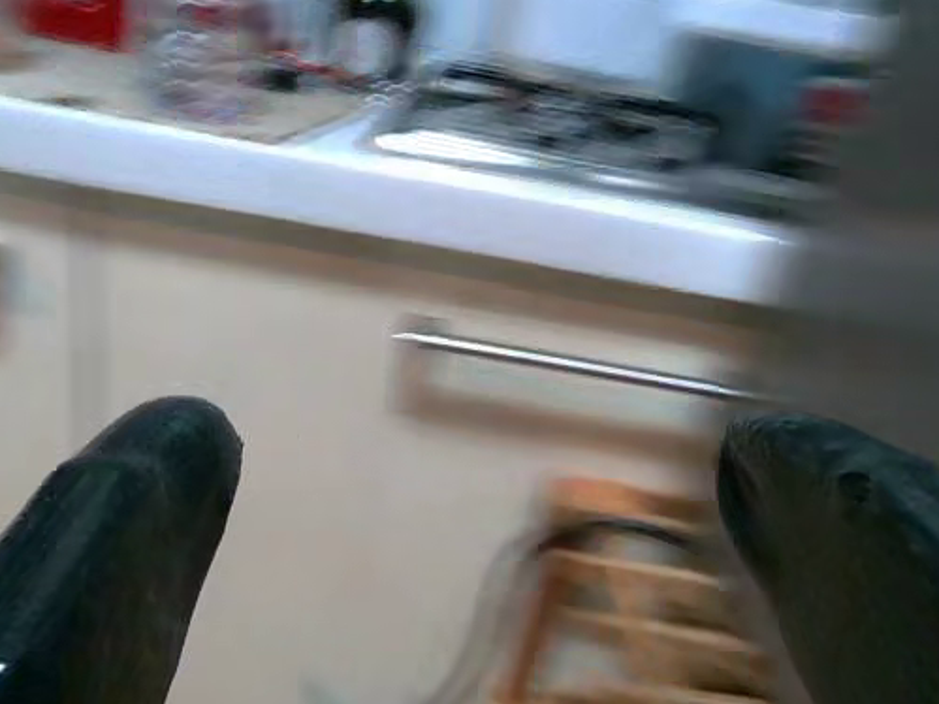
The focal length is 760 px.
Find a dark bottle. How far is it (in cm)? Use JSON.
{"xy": [377, 12], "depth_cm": 80.1}
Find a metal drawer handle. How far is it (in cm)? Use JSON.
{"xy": [428, 334], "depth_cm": 43.9}
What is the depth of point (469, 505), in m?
0.495
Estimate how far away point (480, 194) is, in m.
0.407
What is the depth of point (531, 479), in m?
0.485
